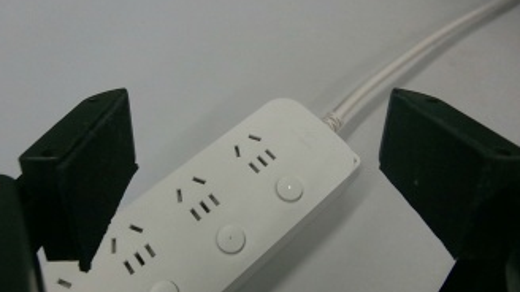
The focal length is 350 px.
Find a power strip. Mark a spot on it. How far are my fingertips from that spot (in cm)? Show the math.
Where the fingertips would meet: at (250, 110), depth: about 10.8 cm
Power strip: at (194, 237), depth: about 18.1 cm
Ahead = object depth - fingertip depth = 18.1 - 10.8 = 7.3 cm
Right of the fingertips: about -2.6 cm
Down from the fingertips: about 6.3 cm
Total distance = sqrt(ahead^2 + right^2 + down^2) = sqrt(7.3^2 + (-2.6)^2 + 6.3^2) = 10.0 cm
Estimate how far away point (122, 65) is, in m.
0.29
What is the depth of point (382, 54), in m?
0.28
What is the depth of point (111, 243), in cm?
18.0
